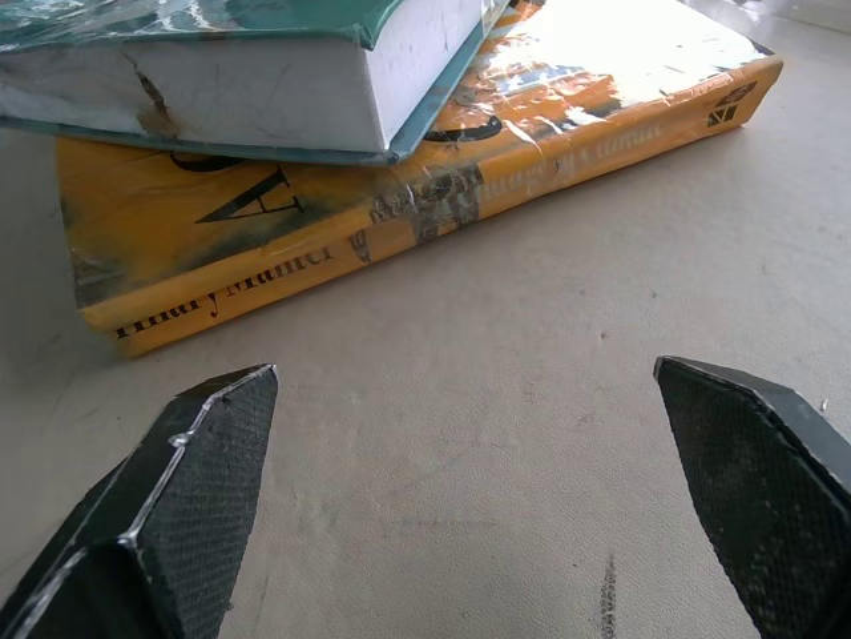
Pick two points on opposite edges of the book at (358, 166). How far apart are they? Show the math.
Physical size ≈ 24.1 cm
Edges: (71, 255), (757, 45)
Apparent size = √((757 - 71)² + (255 - 45)²) = 717 px
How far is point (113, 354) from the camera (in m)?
0.159
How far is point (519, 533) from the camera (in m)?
0.117
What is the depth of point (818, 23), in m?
0.242
